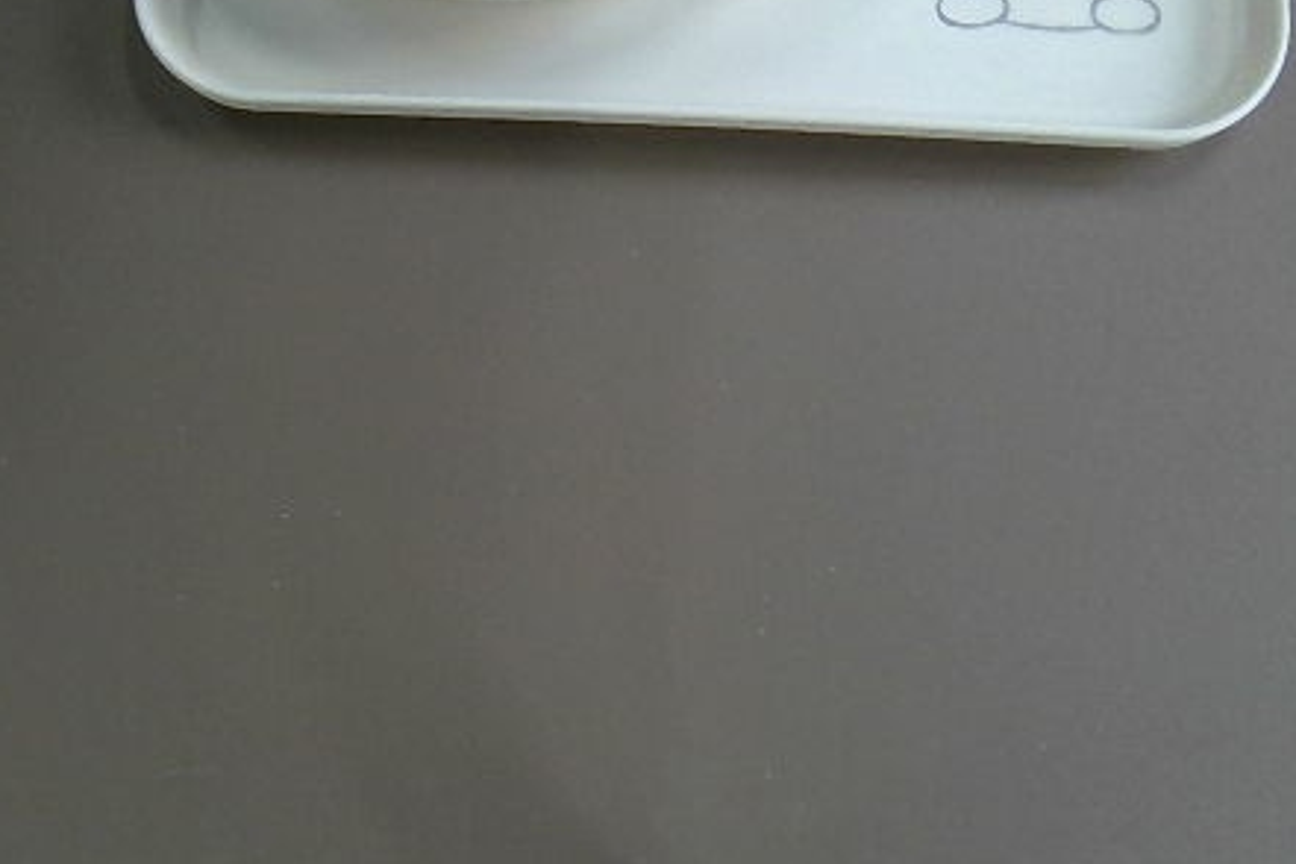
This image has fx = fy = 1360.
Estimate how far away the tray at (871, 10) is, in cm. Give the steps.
True size ≈ 30.9 cm
Opposite edges: (139, 16), (1288, 16)
Apparent size = 1288 - 139 = 1149 px
Distance = focal length × true size / apparent size = 1360 × 30.9 / 1149 = 36.6 cm
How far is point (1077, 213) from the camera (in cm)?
36.4
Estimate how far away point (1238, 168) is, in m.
0.365
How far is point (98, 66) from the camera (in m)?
0.377
